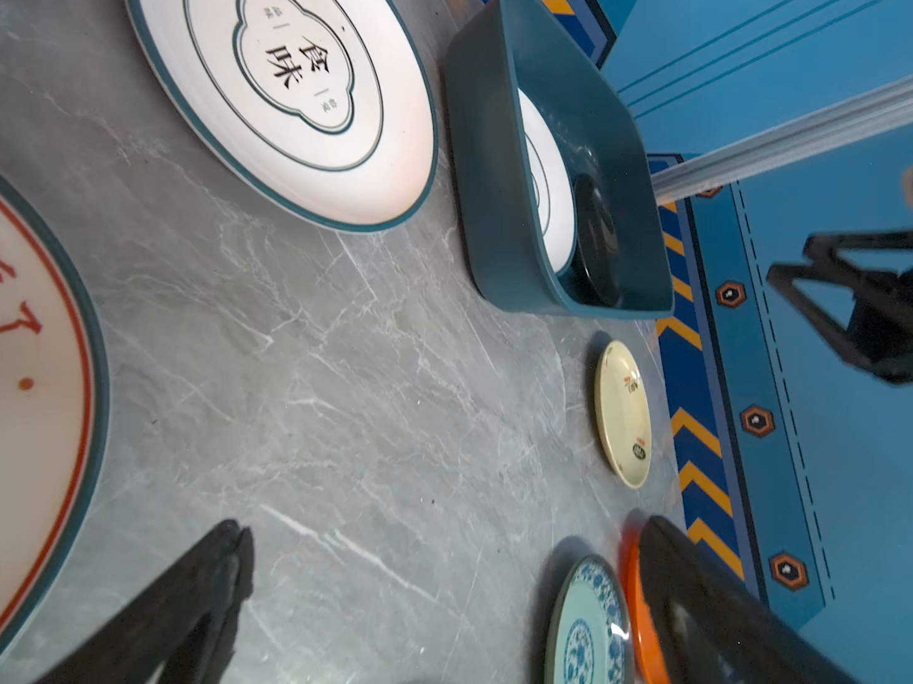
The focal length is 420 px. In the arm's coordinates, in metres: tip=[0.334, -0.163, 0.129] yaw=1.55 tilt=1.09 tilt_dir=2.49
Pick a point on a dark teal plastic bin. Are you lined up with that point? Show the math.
Dark teal plastic bin: pixel (498, 50)
Going straight down, the gripper lands at: (217, 509)
Error right in the image: about 0.112 m
Error up in the image: about 0.265 m
Image right, in the arm's axes = (cos(yaw), sin(yaw)) = (cos(1.55), sin(1.55)) = (0.021, 1.000)
Image up, in the arm's axes = (-sin(yaw), cos(yaw)) = (-1.000, 0.021)
Move = error right * image right + error up * image up = 0.112 * (0.021, 1.000) + 0.265 * (-1.000, 0.021) = (-0.263, 0.118) m
Target = tip + move = (0.334, -0.163) + (-0.263, 0.118) = (0.071, -0.045) m
Length of the move = sqrt((-0.263)^2 + 0.118^2) = 0.288 m
Lined up (within 0.02 m)? 0.288 >= 0.02, so no
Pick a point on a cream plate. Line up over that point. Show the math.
Cream plate: pixel (270, 32)
Going straight down, the gripper lands at: (217, 509)
Error right in the image: about -0.013 m, ignoring height (the point only appears right of the landing spot because of the viewpoint)
Error up in the image: about 0.220 m
Image right, in the arm's axes = (cos(yaw), sin(yaw)) = (cos(1.55), sin(1.55)) = (0.021, 1.000)
Image up, in the arm's axes = (-sin(yaw), cos(yaw)) = (-1.000, 0.021)
Move = error right * image right + error up * image up = -0.013 * (0.021, 1.000) + 0.220 * (-1.000, 0.021) = (-0.220, -0.008) m
Target = tip + move = (0.334, -0.163) + (-0.220, -0.008) = (0.114, -0.171) m
Length of the move = sqrt((-0.220)^2 + (-0.008)^2) = 0.220 m
Already lined up (within 0.02 m)? 0.220 >= 0.02, so no
